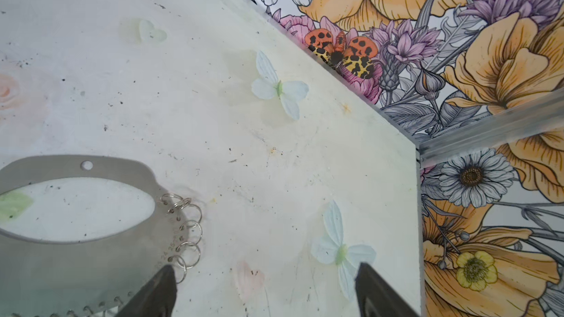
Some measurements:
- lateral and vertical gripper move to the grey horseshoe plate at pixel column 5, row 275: left 18.4 centimetres; down 6.2 centimetres
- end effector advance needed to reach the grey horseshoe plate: 4.2 centimetres
